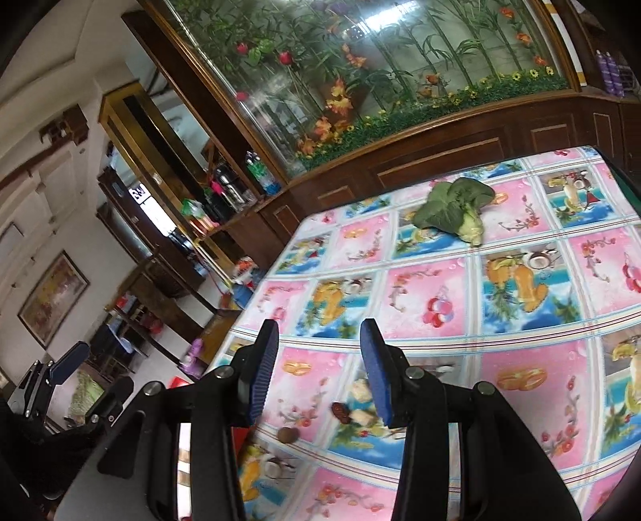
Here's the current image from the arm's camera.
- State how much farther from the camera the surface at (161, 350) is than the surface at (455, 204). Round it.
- 74 centimeters
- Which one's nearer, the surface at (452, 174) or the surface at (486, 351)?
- The surface at (486, 351)
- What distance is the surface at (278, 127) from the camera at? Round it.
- 130 centimeters
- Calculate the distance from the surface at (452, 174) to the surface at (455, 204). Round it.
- 18 centimeters
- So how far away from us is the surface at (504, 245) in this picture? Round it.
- 27 centimeters
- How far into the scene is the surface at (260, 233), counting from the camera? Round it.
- 166 centimeters
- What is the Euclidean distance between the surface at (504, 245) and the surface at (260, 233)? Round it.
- 154 centimeters
